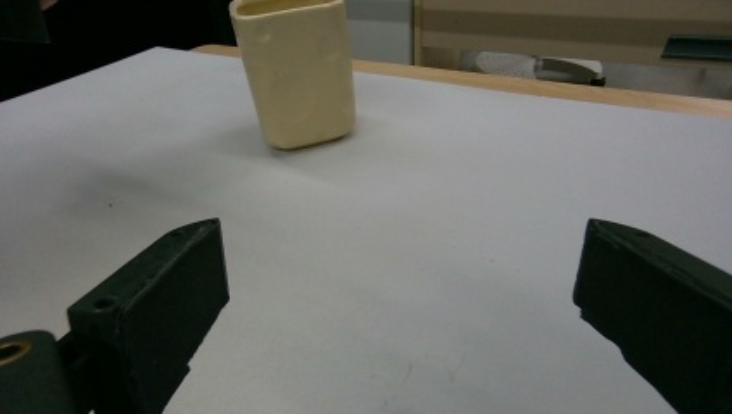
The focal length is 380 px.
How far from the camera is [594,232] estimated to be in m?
0.085

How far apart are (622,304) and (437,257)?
0.455 ft

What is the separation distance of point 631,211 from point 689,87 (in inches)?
70.92

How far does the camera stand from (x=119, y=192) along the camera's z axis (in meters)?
0.296

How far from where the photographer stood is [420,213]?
248mm

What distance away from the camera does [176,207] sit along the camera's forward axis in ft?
0.898

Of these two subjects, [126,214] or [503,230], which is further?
[126,214]

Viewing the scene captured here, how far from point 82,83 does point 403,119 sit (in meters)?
0.460

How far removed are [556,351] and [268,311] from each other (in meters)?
0.140

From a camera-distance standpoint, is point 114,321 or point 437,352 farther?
point 437,352

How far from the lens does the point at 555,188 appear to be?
0.256m

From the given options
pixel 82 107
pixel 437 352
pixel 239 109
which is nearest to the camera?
pixel 437 352

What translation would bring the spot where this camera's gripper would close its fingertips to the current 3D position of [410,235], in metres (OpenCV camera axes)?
(0.019, 0.011, 0.120)

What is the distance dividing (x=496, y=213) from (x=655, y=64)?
4.198 feet

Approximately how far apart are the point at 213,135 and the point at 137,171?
0.075 metres

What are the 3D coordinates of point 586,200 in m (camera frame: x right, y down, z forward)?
(0.144, -0.004, 0.244)

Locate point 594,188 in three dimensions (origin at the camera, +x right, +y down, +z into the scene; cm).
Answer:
(15.5, -1.2, 25.3)

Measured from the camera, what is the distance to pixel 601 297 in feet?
0.277

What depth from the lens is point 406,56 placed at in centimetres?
147.7

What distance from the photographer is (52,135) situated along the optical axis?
38.9 centimetres

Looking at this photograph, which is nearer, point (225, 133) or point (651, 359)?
point (651, 359)

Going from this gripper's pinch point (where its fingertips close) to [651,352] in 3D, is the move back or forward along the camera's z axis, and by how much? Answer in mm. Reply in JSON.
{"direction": "back", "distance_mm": 39}

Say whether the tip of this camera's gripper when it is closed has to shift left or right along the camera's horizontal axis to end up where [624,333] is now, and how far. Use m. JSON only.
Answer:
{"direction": "right", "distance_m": 0.046}

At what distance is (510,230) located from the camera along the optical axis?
0.229 m

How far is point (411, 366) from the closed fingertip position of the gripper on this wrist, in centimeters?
8.6

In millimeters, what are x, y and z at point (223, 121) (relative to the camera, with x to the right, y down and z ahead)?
(-145, -87, 383)

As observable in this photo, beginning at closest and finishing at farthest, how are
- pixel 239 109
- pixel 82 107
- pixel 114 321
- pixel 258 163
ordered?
pixel 114 321 < pixel 258 163 < pixel 239 109 < pixel 82 107
